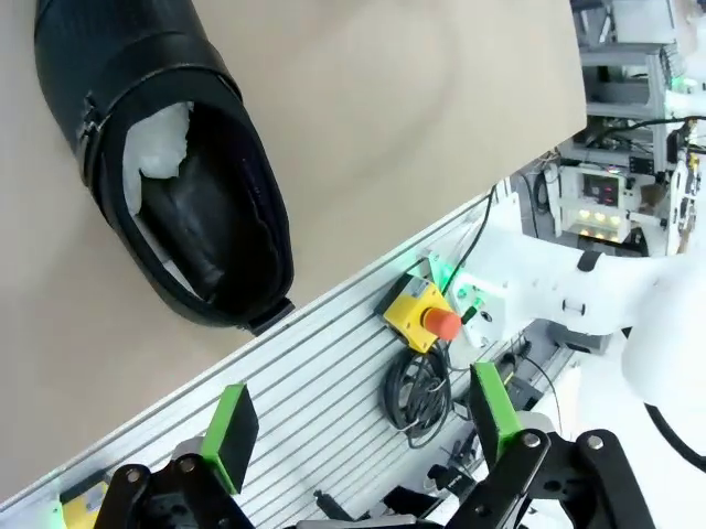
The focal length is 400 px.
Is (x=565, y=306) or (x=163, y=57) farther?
(x=565, y=306)

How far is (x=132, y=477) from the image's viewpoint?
83mm

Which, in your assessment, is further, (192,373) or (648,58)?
(648,58)

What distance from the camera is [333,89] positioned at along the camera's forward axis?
27.1cm

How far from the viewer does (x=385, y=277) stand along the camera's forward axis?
528 millimetres

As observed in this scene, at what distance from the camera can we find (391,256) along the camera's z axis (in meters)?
0.524

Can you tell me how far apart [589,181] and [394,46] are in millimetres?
2308

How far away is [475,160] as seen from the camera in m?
0.385

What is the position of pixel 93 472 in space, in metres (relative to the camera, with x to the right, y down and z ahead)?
(-0.296, 0.227, 0.342)

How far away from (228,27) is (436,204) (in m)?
0.237

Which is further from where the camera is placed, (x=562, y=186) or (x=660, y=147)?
(x=562, y=186)

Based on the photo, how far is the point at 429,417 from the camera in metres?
0.641

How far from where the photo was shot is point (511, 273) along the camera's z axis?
560 mm

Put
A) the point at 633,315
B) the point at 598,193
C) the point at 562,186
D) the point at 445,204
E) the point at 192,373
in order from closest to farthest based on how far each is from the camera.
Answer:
the point at 192,373 < the point at 445,204 < the point at 633,315 < the point at 598,193 < the point at 562,186

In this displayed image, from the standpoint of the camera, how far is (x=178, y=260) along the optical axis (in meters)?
0.201

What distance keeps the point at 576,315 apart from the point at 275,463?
453 millimetres

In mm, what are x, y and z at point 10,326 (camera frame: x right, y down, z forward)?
(-210, 34, 176)

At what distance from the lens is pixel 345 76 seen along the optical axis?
27.4 centimetres

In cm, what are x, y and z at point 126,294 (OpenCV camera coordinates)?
(-14.3, 1.5, 22.1)

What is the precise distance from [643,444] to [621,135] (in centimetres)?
172.2

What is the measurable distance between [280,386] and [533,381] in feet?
2.199

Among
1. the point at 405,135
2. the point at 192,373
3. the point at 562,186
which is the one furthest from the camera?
the point at 562,186

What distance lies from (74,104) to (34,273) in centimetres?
11.0
